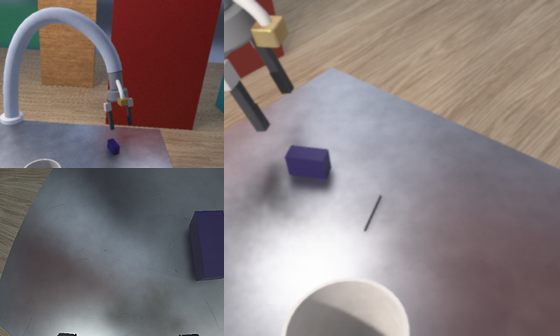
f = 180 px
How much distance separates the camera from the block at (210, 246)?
117 mm, roughly.
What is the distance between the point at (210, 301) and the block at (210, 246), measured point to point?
~52 mm
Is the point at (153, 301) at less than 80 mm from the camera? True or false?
false
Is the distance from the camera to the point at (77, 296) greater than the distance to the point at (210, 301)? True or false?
true
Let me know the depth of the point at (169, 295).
I'd estimate 146 mm.
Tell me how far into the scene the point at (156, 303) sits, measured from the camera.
About 147 mm.
